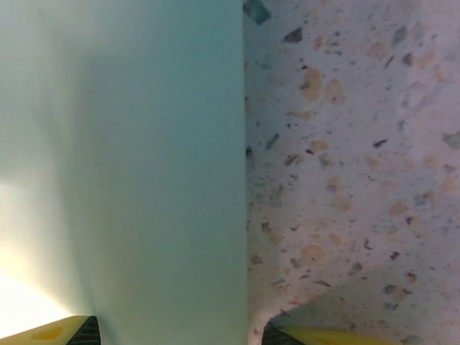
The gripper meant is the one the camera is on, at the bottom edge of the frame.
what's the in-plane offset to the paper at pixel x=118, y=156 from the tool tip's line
Shift 0.6 in to the left and 1.8 in up.
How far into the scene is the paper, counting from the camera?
It's roughly 3.2 in from the lens.
